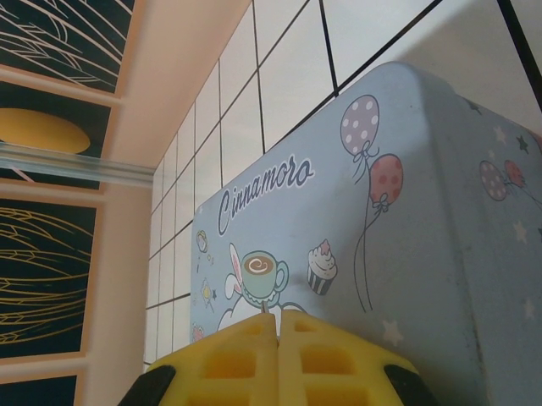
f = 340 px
- Tell me if pixel [256, 99] is nearer to the camera than 20 cm. Reply YES or NO.
- NO
- Tell me if pixel [210, 180] is nearer to the camera than 80 cm. Reply YES or NO.
- YES
- Tell me if pixel [448, 34] is nearer to the camera than 10 cm. Reply YES or NO.
- NO
- Tell me if pixel [498, 230] is nearer to the camera than 10 cm. Reply YES or NO.
- YES
- Tell me if pixel [169, 13] is nearer to the camera than 29 cm. Reply YES or NO.
- NO
- Tell me if pixel [177, 145] is nearer to the camera than 100 cm. Reply YES or NO.
- YES
